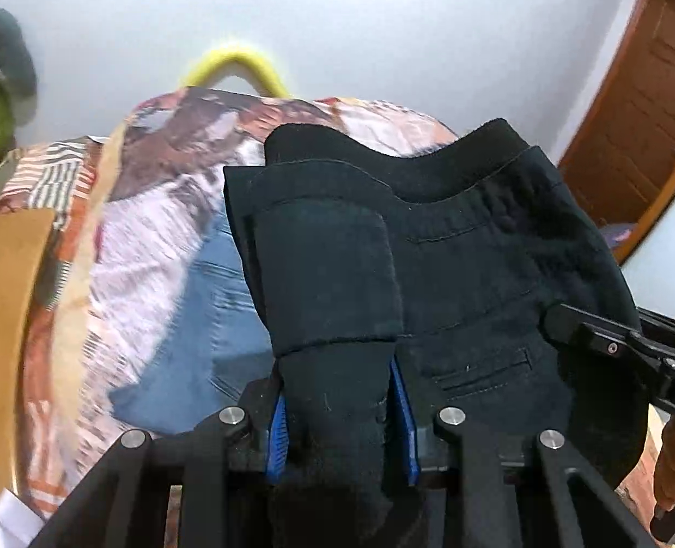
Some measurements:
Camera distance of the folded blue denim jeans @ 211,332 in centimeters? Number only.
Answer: 34.2
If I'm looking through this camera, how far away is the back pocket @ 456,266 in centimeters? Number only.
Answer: 13.7
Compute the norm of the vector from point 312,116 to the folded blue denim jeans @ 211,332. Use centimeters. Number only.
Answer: 43.8
